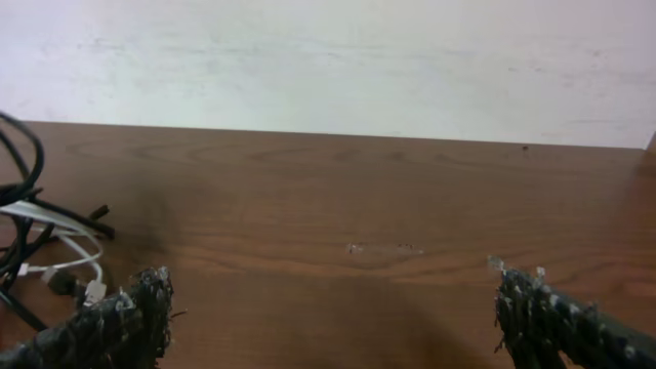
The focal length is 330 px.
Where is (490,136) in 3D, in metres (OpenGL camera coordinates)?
(0.303, 0.085, -0.606)

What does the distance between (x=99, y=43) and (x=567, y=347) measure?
0.71 m

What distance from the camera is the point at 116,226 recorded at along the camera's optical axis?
1.246 feet

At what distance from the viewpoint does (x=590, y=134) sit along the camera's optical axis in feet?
1.95

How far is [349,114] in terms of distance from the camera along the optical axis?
59.9 cm

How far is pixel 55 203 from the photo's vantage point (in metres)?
0.41

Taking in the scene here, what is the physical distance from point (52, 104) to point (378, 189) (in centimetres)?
62.6

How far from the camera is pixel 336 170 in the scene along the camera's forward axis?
1.663ft

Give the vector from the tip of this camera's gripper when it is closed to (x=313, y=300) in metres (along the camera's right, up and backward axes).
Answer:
(-0.010, -0.071, -0.205)

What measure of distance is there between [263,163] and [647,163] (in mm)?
642

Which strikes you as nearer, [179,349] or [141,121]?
[179,349]

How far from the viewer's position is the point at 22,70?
0.59 m

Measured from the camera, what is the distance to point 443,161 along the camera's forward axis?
0.54 metres

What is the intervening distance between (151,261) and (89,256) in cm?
6.5

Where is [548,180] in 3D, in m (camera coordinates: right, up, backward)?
(0.338, 0.003, -0.497)

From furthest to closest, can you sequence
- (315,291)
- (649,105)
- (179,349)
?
1. (649,105)
2. (315,291)
3. (179,349)

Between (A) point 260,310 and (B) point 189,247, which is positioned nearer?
(A) point 260,310

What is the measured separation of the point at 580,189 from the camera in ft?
1.57

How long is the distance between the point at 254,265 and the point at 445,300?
0.18 metres

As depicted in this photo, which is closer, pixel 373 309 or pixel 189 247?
pixel 373 309

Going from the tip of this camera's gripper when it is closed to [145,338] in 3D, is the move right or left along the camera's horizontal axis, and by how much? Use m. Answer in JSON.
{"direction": "left", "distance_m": 0.046}

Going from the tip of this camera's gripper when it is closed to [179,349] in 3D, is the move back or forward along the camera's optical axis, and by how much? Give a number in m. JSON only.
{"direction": "forward", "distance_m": 0.162}

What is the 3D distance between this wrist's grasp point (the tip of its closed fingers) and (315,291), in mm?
224

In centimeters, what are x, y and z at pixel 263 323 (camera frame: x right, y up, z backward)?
(-5.1, -11.8, -27.9)

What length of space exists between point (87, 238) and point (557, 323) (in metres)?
0.42

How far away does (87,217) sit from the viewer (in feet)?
1.27

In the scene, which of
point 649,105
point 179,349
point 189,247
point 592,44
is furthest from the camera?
point 649,105
